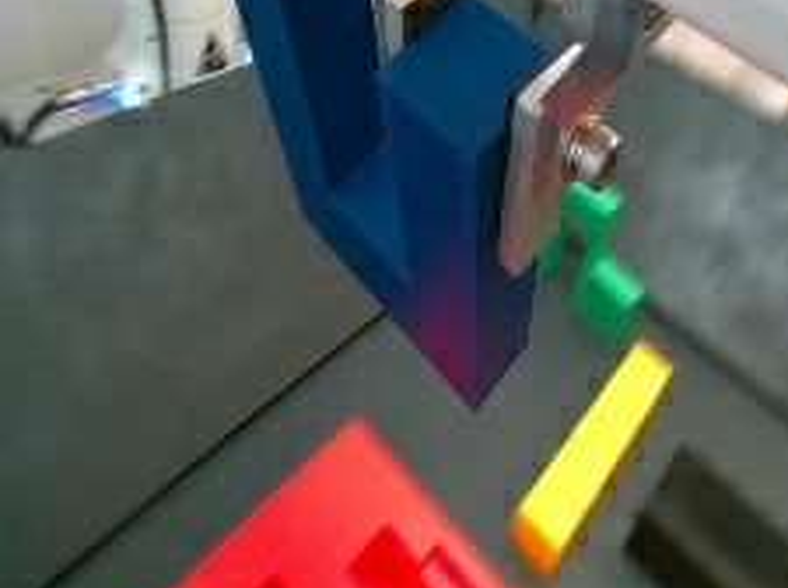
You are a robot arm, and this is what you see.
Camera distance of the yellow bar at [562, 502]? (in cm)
Depth: 41.6 cm.

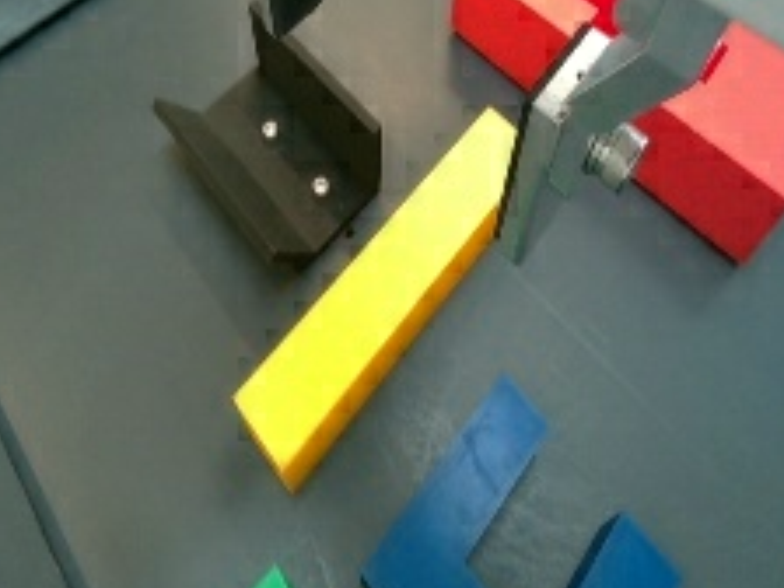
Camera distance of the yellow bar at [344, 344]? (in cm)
Depth: 27.4 cm.

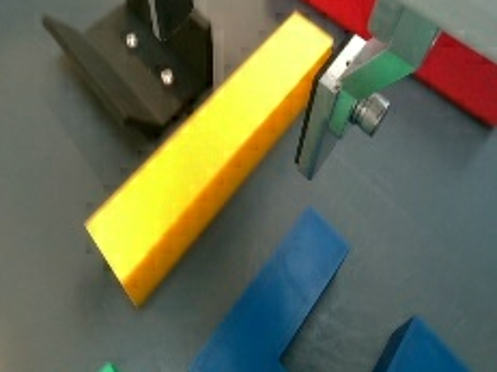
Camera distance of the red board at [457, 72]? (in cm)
Depth: 25.7 cm.

